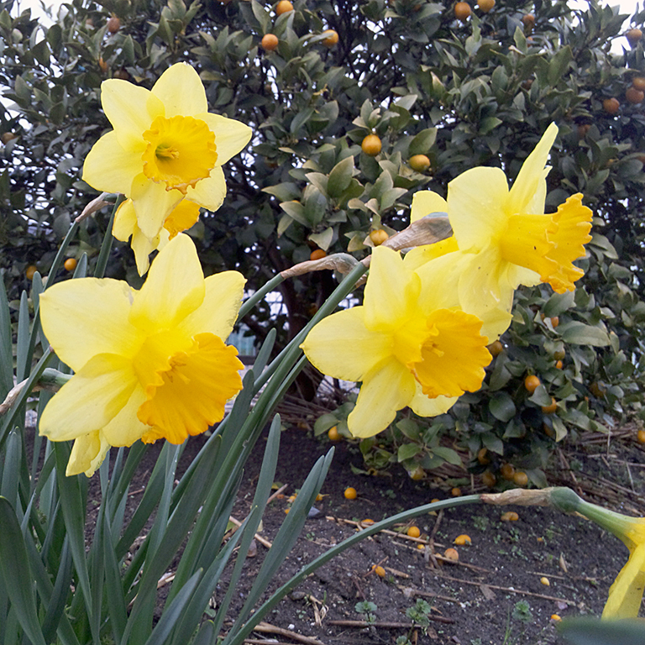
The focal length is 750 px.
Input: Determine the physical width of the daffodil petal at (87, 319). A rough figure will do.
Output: 4 centimeters
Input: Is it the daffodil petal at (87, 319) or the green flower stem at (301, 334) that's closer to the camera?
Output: The daffodil petal
